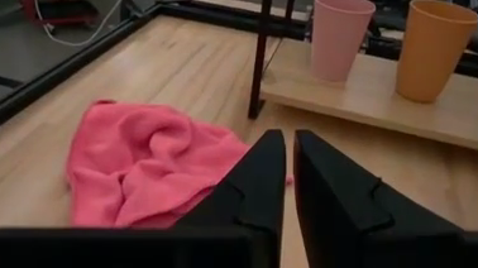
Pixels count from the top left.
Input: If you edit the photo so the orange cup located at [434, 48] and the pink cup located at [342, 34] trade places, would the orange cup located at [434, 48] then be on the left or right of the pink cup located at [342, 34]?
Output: left
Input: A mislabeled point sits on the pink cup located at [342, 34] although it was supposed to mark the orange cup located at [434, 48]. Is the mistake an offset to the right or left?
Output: left
